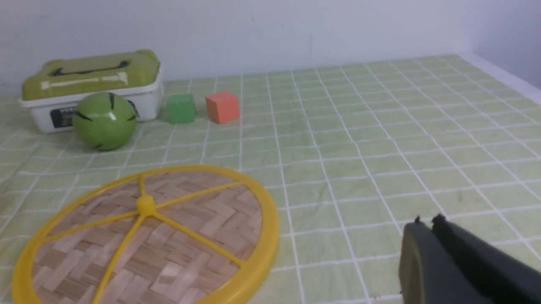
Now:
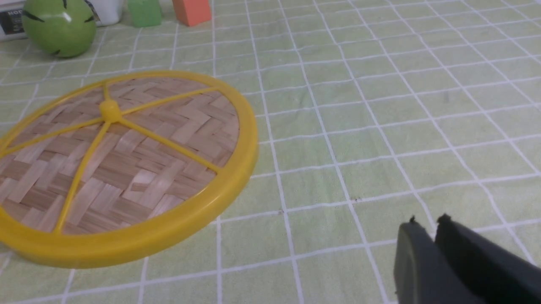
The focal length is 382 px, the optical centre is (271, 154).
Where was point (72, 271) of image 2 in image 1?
out of view
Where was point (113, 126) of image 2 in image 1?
[147, 219]
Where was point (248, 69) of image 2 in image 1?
[271, 164]
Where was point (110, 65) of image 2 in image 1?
[145, 157]
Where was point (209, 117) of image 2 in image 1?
[234, 211]
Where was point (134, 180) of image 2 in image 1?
[162, 273]
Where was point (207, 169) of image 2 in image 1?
[230, 262]
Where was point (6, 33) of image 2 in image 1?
[55, 126]
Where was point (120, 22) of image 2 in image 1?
[157, 118]
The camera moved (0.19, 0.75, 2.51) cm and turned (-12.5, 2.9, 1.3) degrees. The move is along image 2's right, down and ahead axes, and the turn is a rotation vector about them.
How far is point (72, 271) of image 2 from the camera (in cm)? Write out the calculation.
In image 1: out of view, so can't triangulate
Depth ≈ 25.3 cm
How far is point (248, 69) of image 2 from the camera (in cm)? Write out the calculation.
In image 1: (271, 164)
Lens distortion: small
Corrected for the turn = (271, 164) rotated by (12.5, -2.9, -1.3) degrees = (251, 80)
Shift in y = 80 − 69 = 11 px
Pixels from centre = 80 − 154 = -74 px
Depth = (focal length × move down − pixels from centre × move ahead) / shift = (382 × 0.75 − (-74) × 2.51) / 11 = (286.5 − (-185.74)) / 11 = 472.24 / 11 = 42.9 cm
